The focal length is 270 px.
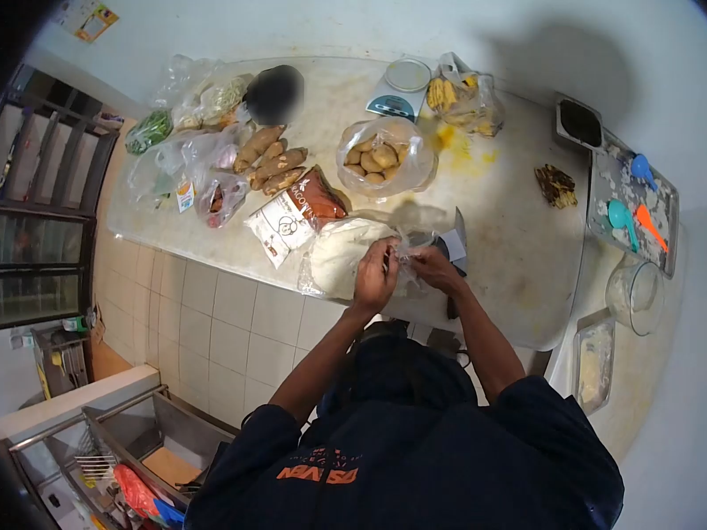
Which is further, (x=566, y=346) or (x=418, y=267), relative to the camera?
(x=566, y=346)

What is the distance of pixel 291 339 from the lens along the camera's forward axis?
150.8cm

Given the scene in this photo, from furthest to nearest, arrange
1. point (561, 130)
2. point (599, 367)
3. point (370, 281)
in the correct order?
point (599, 367) → point (561, 130) → point (370, 281)

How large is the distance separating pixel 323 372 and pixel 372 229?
0.36 m

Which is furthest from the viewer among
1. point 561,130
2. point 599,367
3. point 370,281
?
point 599,367

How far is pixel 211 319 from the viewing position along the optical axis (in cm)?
159.5

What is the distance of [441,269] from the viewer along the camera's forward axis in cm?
50.9

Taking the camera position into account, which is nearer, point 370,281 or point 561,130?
point 370,281

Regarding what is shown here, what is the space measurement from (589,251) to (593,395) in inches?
19.40

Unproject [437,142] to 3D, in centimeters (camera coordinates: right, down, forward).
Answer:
(22.5, -34.2, 67.1)

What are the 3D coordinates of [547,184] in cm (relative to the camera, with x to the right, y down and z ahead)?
(53.4, -23.4, 59.4)

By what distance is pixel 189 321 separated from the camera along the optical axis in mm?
1636

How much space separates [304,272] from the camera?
0.70 metres

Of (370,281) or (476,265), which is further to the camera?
(476,265)

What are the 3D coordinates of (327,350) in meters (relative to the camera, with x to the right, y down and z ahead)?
(-0.042, 0.135, 0.418)

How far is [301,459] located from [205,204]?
0.63 metres

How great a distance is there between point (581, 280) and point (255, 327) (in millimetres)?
1604

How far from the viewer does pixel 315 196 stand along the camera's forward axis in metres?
0.66

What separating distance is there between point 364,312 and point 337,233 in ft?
0.92

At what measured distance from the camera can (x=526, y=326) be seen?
617 millimetres

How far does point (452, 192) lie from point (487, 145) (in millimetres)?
185

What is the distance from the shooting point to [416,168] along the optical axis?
44.0 centimetres

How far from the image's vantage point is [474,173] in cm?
65.4
